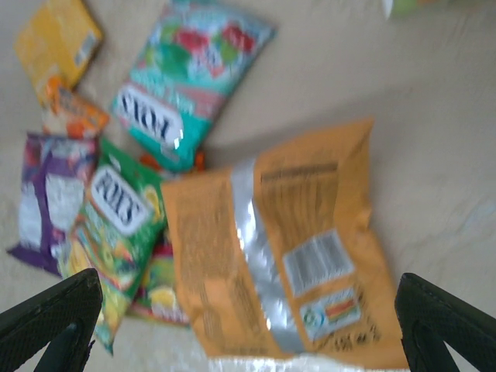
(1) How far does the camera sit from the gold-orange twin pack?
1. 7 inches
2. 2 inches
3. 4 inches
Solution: 1
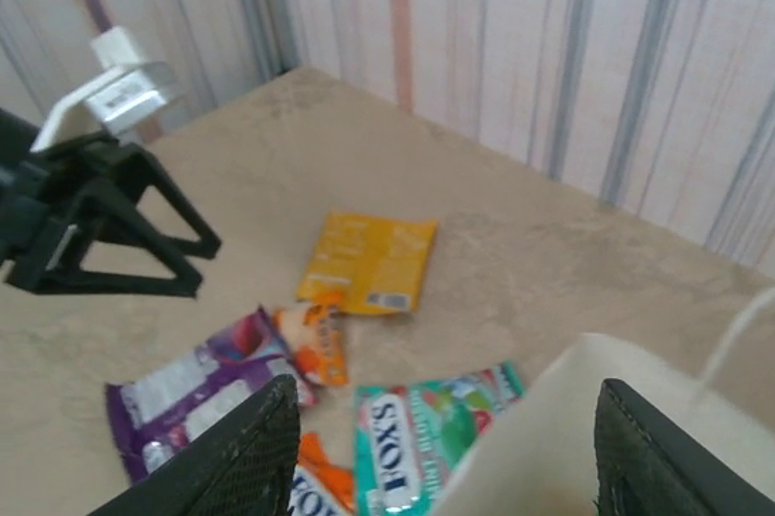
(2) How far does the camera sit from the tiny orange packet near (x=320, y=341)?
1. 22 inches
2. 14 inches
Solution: 1
